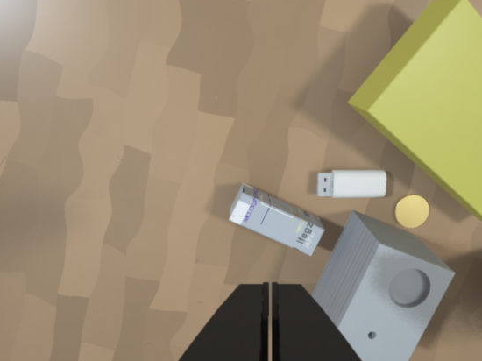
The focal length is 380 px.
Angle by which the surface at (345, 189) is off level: 3°
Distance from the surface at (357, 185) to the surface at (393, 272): 2.1 inches
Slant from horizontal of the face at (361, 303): 0°
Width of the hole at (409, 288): 0.9 inches
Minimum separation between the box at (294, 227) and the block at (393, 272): 0.7 inches
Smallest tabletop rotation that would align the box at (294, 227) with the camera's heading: 67°
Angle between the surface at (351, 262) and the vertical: 0°
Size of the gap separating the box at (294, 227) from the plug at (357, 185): 0.5 inches
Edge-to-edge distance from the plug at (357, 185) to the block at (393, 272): 0.4 inches
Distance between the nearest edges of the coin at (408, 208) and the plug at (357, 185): 0.5 inches
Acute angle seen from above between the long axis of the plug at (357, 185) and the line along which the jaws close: 0°
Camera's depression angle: 75°
